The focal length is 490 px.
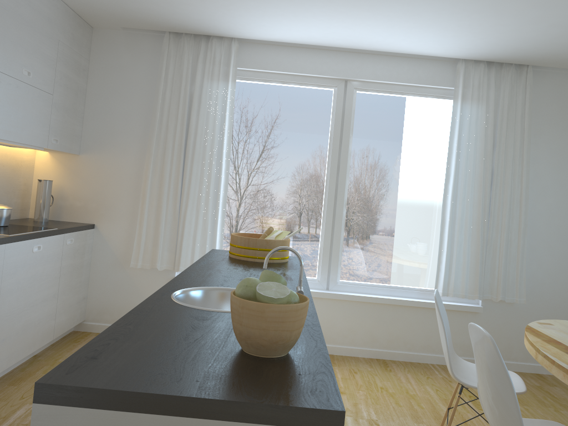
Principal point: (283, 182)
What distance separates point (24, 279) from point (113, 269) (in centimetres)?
115

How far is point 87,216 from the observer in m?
4.37

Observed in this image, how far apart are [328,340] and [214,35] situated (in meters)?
2.87

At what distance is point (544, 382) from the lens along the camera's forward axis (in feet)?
13.5

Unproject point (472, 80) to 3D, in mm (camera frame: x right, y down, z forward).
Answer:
(1666, -896, 4344)

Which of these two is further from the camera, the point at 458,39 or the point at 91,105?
the point at 91,105

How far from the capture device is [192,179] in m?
4.27

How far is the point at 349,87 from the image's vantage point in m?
4.47

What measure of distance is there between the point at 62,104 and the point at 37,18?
72 centimetres

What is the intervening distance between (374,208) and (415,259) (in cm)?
59

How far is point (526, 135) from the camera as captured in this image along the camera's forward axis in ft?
14.2

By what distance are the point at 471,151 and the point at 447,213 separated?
1.92ft

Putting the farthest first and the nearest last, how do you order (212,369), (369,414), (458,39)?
1. (458,39)
2. (369,414)
3. (212,369)

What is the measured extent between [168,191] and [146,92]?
36.2 inches

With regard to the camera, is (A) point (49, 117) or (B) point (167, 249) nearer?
(A) point (49, 117)

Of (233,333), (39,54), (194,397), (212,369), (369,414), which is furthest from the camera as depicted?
(39,54)

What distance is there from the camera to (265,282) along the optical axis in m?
1.25

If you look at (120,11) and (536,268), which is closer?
(120,11)

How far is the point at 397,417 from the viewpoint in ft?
10.4

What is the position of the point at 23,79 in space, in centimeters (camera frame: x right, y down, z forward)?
(-178, -71, 336)

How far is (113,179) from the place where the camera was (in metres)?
4.38

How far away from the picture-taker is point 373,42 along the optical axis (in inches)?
162

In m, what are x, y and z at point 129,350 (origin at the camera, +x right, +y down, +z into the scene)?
(-0.37, 0.40, 1.18)
